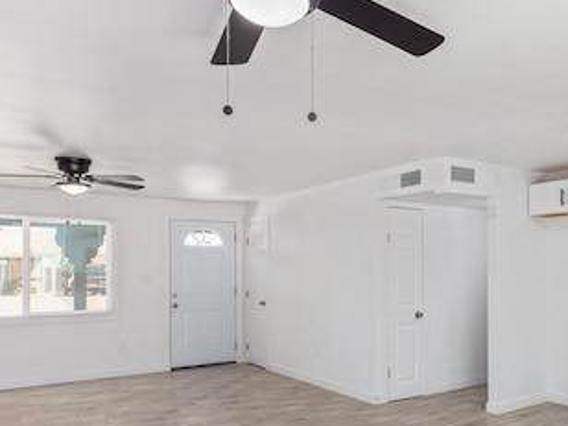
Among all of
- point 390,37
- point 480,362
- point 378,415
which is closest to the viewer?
point 390,37

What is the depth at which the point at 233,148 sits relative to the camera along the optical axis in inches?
192

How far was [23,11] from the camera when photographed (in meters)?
2.51

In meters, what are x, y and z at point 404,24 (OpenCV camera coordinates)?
(0.39, -0.59, 1.76)

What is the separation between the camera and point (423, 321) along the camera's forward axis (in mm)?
5869

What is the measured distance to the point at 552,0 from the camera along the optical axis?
6.64ft

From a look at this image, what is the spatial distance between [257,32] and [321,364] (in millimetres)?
5196

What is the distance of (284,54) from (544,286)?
4.04 m

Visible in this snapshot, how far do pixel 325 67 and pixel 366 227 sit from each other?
3.16 meters

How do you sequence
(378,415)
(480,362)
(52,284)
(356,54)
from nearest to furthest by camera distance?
(356,54) < (378,415) < (480,362) < (52,284)

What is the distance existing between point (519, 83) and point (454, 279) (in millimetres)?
3646

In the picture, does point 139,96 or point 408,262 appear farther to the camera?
point 408,262

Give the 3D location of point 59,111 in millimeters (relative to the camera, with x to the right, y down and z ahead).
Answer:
(-1368, -618, 3956)

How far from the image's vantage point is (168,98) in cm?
359

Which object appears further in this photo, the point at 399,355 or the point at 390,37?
the point at 399,355

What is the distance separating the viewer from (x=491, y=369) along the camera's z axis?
497cm

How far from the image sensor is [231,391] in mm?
6568

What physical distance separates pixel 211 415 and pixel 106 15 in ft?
13.6

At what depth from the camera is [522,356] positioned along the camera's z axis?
5.12m

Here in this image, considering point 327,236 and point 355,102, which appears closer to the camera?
point 355,102

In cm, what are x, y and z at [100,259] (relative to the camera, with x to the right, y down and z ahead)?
(-239, 67, 807)

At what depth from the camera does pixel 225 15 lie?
7.83 ft

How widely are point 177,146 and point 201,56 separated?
2101 millimetres
